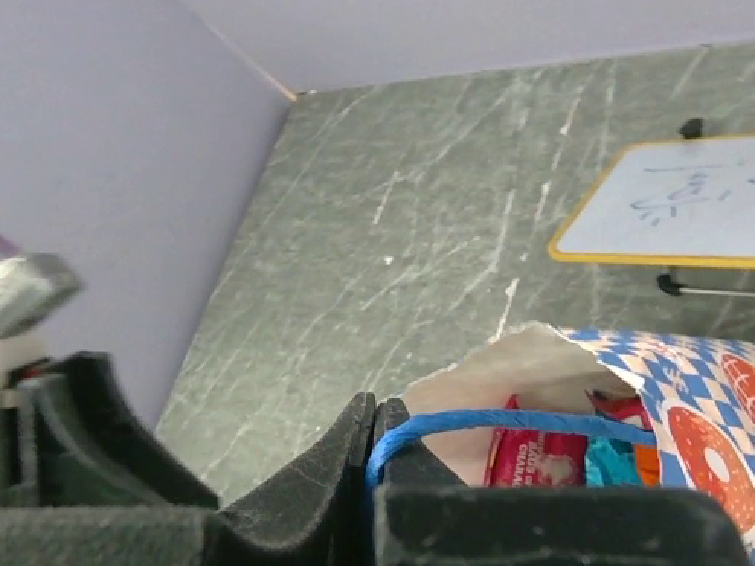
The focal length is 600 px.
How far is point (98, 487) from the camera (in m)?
0.30
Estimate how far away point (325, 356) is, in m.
0.74
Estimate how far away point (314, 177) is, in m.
0.88
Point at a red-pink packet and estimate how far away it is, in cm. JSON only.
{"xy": [523, 456], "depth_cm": 42.2}
